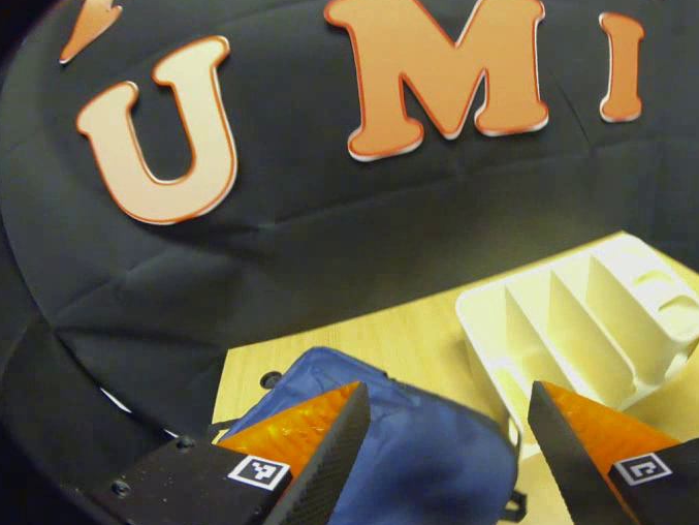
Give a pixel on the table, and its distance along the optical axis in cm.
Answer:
[399, 342], 58.4 cm

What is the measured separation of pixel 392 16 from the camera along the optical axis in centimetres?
33.9

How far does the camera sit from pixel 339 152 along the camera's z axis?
1.531 ft

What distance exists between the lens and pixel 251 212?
19.92 inches

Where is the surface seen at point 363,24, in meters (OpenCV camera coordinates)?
(-0.009, -0.370, 0.347)

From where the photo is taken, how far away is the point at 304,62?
14.98 inches

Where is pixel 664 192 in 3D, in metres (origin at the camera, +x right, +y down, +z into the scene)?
(0.732, -0.195, 0.501)

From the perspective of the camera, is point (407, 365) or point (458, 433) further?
point (407, 365)

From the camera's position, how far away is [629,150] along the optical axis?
0.448 metres

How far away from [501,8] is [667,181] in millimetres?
603

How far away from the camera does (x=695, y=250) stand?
0.598 m

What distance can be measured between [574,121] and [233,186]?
1.920 feet

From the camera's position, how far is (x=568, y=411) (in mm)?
97

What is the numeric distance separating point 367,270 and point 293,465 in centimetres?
52.4

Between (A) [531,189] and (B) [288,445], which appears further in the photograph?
(A) [531,189]

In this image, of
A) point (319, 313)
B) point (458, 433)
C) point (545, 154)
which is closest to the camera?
point (458, 433)

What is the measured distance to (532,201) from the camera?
0.537 metres

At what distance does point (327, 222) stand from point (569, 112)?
18.66 inches

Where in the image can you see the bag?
(420,475)
